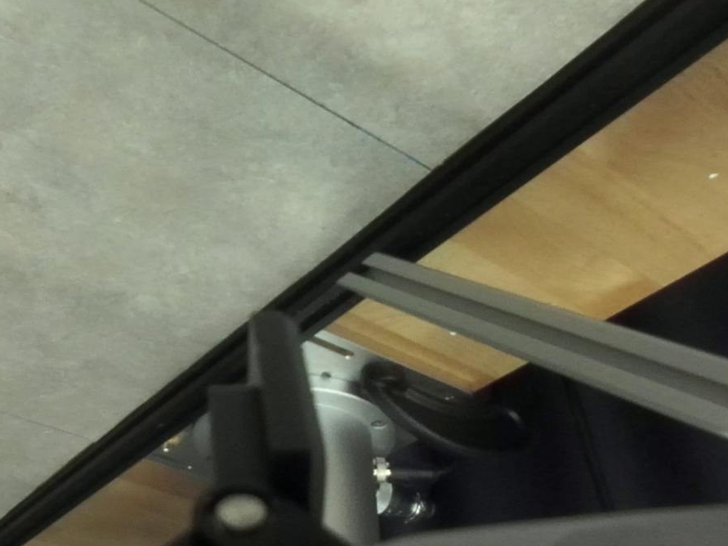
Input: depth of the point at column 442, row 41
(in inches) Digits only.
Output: 12.9
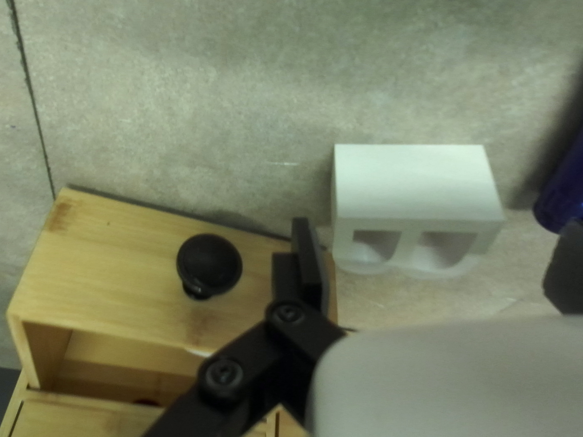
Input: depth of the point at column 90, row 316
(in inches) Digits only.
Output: 7.2
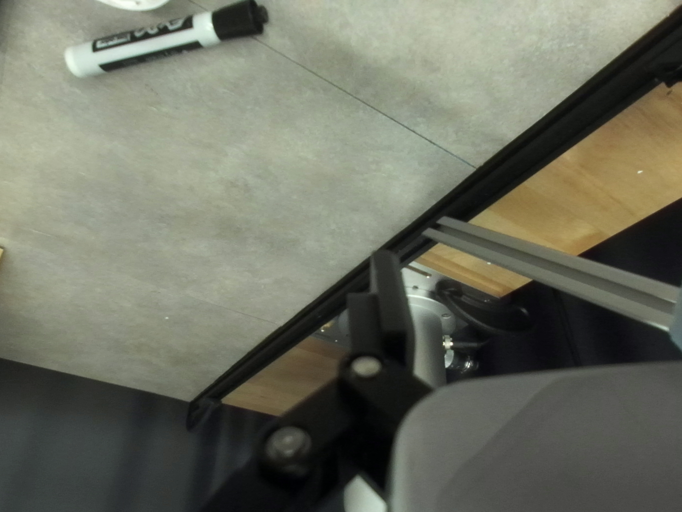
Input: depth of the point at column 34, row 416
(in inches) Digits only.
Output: 28.5
